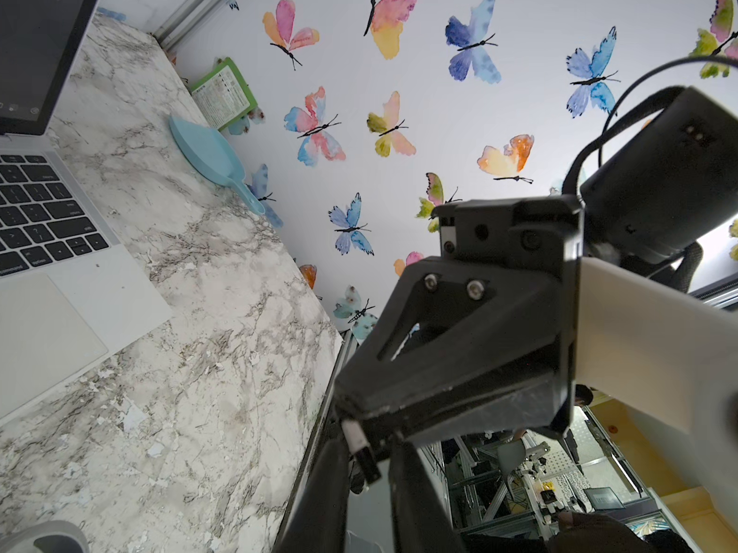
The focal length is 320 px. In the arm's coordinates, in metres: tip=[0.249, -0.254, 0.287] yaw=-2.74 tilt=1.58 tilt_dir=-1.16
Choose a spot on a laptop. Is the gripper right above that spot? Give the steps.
Laptop: pixel (35, 295)
Spot straight below the gripper: (368, 455)
Offset right in the picture ≈ -0.116 m
Offset up in the picture ≈ 0.169 m
Picture right, in the arm's axes = (cos(yaw), sin(yaw)) = (cos(-2.74), sin(-2.74)) = (-0.920, -0.391)
Picture up, in the arm's axes = (-sin(yaw), cos(yaw)) = (0.391, -0.920)
Move = offset right × picture right + offset up × picture up = -0.116 × (-0.920, -0.391) + 0.169 × (0.391, -0.920) = (0.173, -0.110) m
Goal = tip + move = (0.249, -0.254) + (0.173, -0.110) = (0.422, -0.364) m
Length of the move = √(0.173² + (-0.110)²) = 0.205 m
Lined up (within 0.02 m)? 0.205 ≥ 0.02, so no
